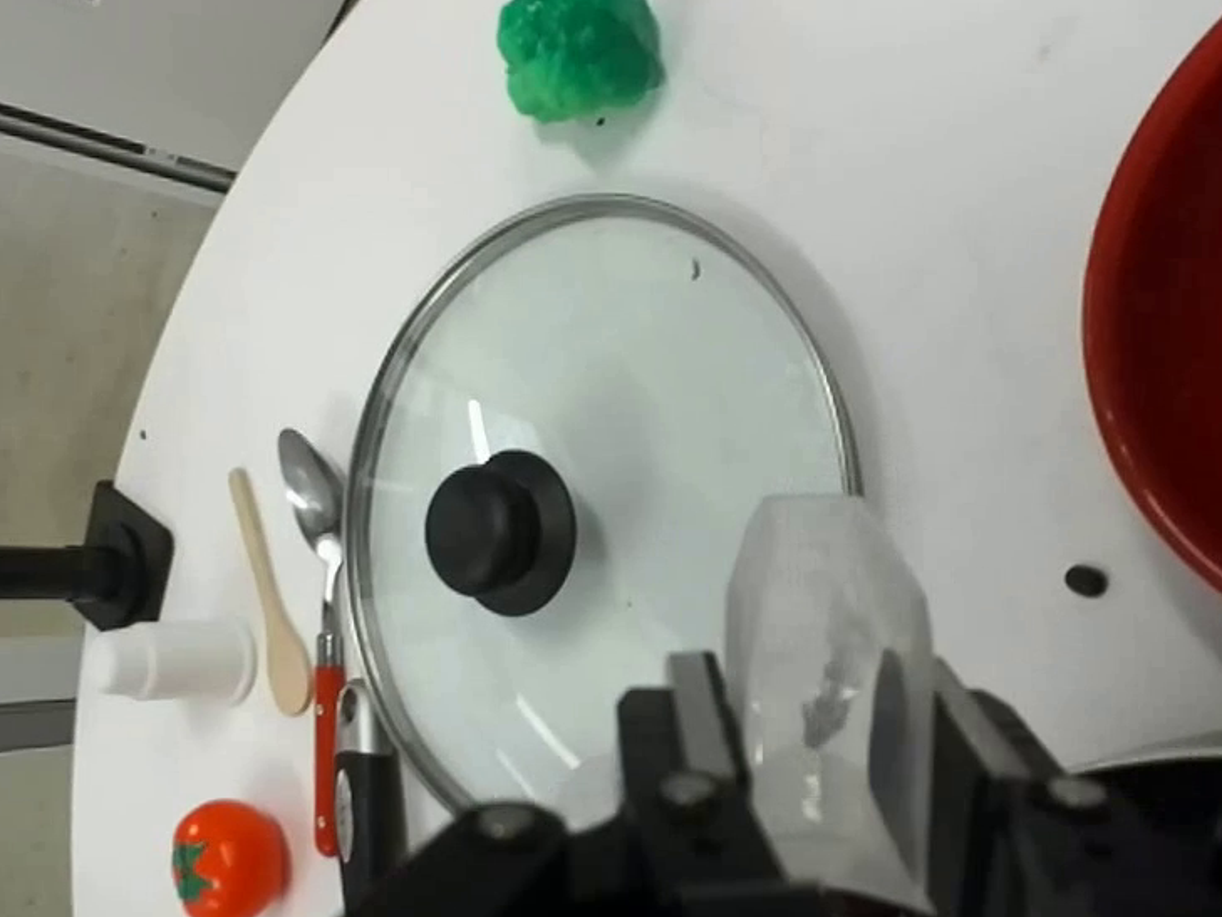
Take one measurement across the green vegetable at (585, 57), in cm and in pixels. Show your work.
True size: about 5.5 cm
Opposite edges: (503, 57), (657, 57)
Apparent size = 657 - 503 = 154 px
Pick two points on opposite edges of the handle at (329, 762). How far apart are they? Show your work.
True size: about 8.8 cm
Opposite edges: (329, 664), (329, 855)
Apparent size = 855 - 664 = 191 px
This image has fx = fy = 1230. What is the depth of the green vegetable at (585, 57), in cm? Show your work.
Depth = focal length * true size / apparent size = 1230 * 5.5 / 154 = 43.9 cm
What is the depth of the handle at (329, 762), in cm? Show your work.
Depth = focal length * true size / apparent size = 1230 * 8.8 / 191 = 56.7 cm
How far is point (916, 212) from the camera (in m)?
0.373
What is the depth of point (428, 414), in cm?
51.8
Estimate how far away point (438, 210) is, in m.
0.515
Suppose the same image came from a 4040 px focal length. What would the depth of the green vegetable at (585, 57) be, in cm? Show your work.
Depth = focal length * true size / apparent size = 4040 * 5.5 / 154 = 144.3 cm
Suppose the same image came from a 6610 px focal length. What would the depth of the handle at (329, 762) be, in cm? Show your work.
Depth = focal length * true size / apparent size = 6610 * 8.8 / 191 = 304.5 cm
